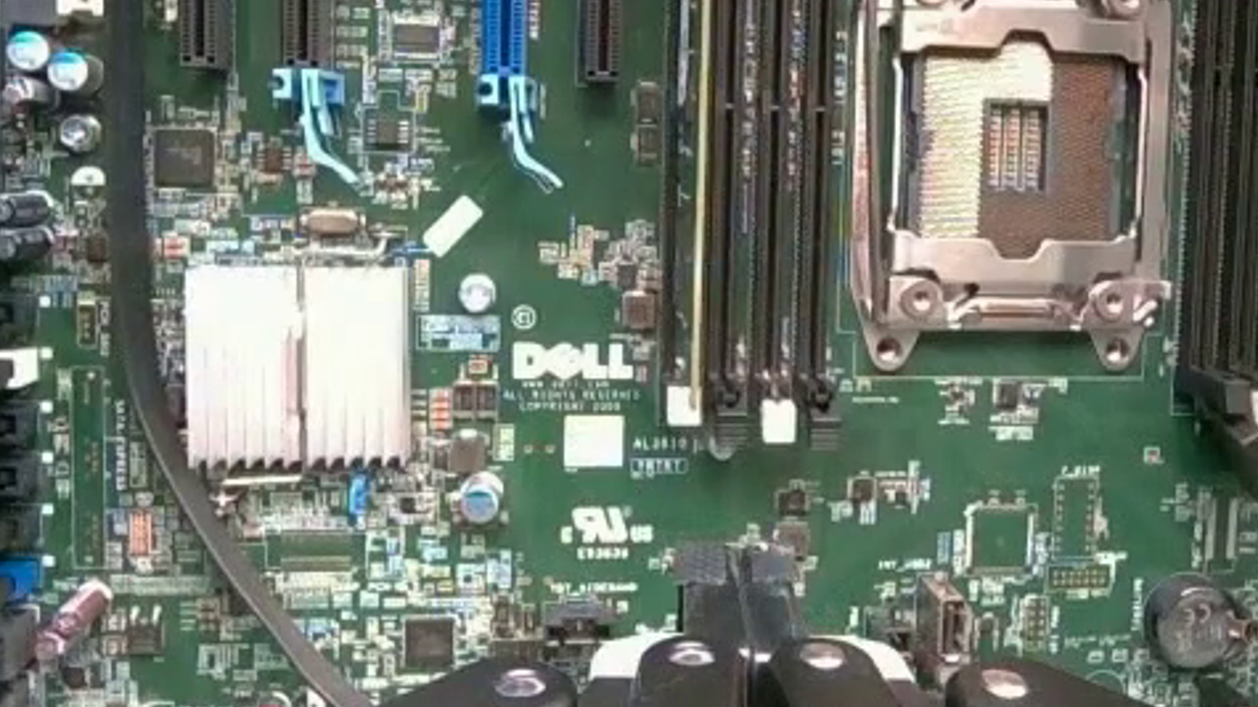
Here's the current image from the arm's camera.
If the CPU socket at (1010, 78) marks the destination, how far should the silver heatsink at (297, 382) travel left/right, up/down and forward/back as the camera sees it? Right: 15.5 centimeters, up: 6.7 centimeters and forward: 2.0 centimeters.
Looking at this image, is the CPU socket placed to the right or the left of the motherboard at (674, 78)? Right.
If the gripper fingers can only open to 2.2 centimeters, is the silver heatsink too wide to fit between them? Yes.
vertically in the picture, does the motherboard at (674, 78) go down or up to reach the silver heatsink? Down.
